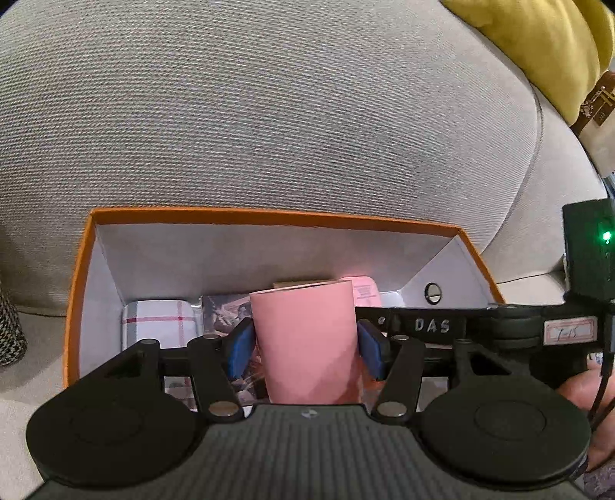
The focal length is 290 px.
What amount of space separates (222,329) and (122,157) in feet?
0.43

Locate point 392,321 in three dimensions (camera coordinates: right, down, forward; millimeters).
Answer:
(51, 40, 170)

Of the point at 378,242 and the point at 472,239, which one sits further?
the point at 472,239

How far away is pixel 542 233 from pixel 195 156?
50.9cm

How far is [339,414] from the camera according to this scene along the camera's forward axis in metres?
0.06

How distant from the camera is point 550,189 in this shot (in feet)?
1.00

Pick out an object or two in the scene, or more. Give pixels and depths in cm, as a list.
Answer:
- pink cup [308, 342]: 12.0 cm
- white plaid-lined pack [157, 321]: 17.9 cm
- back cushion [269, 115]: 13.7 cm
- printed picture card [224, 313]: 20.2 cm

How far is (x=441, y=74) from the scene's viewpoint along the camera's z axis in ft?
0.51

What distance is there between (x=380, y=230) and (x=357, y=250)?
2.5cm

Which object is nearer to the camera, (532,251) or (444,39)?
(444,39)

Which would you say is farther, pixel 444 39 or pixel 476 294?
pixel 476 294

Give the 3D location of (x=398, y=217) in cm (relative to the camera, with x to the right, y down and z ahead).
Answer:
(7.2, -3.0, 22.1)

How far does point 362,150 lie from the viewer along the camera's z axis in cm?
17.0

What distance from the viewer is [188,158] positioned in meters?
0.14

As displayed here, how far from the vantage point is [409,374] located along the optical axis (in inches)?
2.97

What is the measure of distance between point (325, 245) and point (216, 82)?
0.420ft

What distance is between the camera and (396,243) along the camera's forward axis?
229 millimetres

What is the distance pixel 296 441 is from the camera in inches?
2.00
